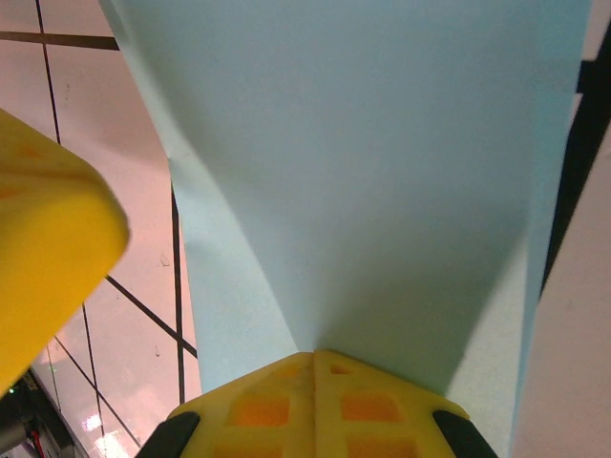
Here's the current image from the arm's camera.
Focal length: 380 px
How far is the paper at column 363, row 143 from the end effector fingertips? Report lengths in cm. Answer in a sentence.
The gap between the jaw tips and the paper at column 363, row 143 is about 6 cm.
